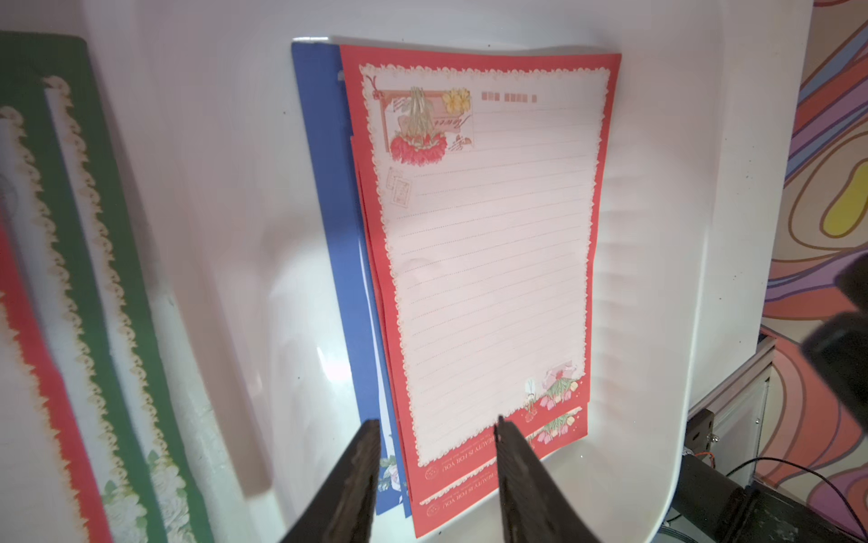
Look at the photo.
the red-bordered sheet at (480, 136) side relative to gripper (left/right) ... right
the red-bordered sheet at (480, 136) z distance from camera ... 17.5 centimeters
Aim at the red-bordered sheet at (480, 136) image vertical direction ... up
